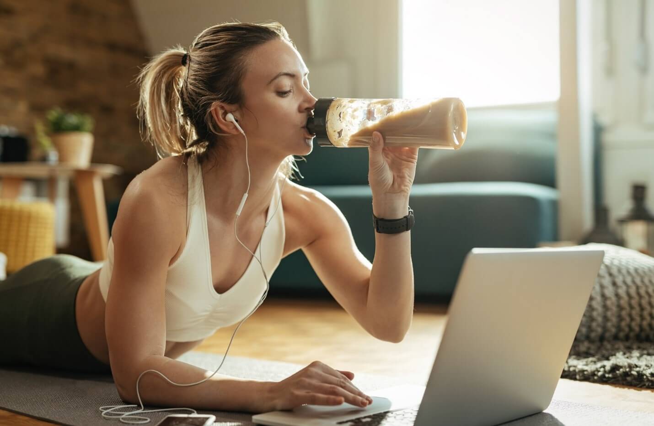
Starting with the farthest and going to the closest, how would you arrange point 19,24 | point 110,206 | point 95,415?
point 19,24 > point 110,206 > point 95,415

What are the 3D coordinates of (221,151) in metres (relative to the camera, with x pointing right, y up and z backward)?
(-0.18, 0.11, -1.22)

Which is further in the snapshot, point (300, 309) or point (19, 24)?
point (19, 24)

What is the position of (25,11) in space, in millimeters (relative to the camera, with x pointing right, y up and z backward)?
(-1783, 1193, -4137)

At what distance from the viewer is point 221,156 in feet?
3.98

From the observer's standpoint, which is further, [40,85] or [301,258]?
[40,85]

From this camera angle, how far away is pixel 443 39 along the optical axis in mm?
3715

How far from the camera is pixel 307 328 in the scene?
224 centimetres

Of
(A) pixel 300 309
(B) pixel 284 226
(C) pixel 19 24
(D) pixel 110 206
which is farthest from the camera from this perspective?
(C) pixel 19 24

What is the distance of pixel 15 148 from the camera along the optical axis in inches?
143

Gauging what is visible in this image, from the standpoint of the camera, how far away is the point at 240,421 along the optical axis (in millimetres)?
1002

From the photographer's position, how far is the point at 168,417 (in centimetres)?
94

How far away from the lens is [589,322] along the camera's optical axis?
1.70 m

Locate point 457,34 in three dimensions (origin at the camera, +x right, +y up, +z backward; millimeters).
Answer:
(686, 936, -3674)

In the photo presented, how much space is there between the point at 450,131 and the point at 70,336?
35.6 inches

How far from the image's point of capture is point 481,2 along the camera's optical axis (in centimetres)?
358

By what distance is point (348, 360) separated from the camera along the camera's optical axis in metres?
1.69

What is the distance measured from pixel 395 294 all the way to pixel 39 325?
2.57 ft

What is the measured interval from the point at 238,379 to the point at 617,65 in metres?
2.77

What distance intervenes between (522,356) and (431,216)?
1836 mm

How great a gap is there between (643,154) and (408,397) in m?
2.44

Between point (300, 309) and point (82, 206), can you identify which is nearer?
point (300, 309)

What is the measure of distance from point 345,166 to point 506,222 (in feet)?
3.55
